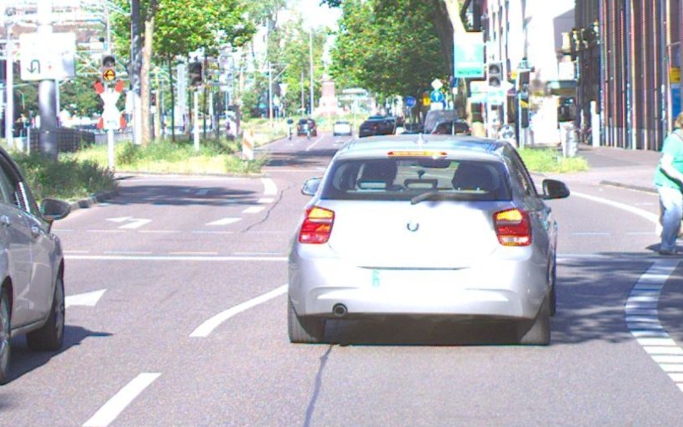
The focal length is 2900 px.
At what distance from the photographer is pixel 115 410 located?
49.6 ft

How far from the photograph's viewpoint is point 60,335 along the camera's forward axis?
1847 cm

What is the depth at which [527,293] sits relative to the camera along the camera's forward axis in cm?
1869

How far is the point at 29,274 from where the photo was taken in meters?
16.2

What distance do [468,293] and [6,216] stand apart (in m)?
4.00

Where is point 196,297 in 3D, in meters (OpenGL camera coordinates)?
(-1.20, -0.69, -24.03)

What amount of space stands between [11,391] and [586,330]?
6210 millimetres

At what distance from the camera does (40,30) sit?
5866 cm

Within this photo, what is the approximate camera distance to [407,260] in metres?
18.8

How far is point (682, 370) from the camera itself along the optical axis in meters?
17.8

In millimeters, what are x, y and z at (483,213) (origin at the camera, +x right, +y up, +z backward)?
(919, -1, -18797)

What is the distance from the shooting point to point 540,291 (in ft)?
61.7

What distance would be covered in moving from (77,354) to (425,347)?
8.10 feet

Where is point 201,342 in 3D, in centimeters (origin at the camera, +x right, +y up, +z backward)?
(-95, -86, -1967)

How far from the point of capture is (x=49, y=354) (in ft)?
60.7
